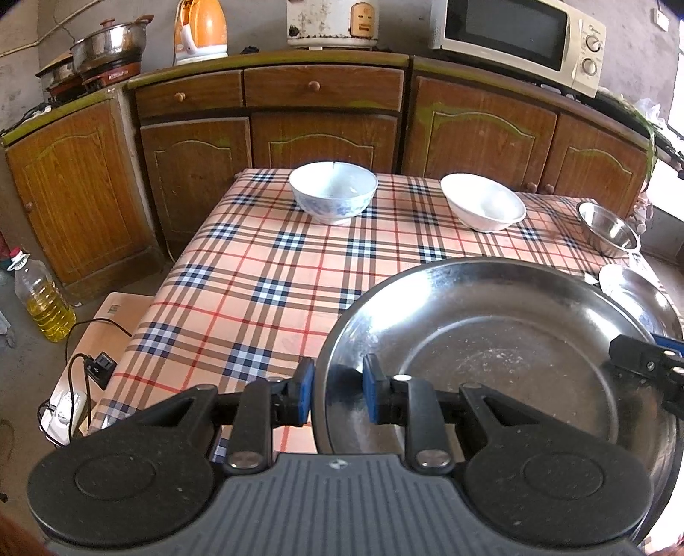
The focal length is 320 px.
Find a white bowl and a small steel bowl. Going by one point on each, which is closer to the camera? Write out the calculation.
White bowl: pixel (345, 199), depth ≈ 41.4 cm
Small steel bowl: pixel (597, 223), depth ≈ 52.6 cm
Compare the depths: 41.4 < 52.6
Answer: white bowl
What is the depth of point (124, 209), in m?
0.849
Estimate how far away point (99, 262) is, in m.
0.881
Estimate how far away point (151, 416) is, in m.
0.071
